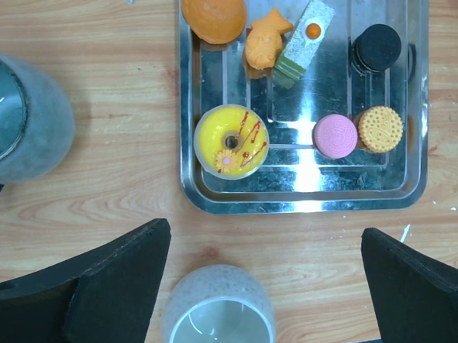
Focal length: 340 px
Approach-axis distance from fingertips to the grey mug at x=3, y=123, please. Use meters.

0.14 meters

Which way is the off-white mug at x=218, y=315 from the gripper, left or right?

left

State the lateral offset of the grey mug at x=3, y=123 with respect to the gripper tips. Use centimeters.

23 centimeters to the left

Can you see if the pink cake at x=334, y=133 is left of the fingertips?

no

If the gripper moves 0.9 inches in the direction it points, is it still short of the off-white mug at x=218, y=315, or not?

yes

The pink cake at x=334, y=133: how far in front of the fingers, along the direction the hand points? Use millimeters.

182 millimeters

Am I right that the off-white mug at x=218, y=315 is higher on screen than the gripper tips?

no

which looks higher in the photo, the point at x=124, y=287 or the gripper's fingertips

the gripper's fingertips

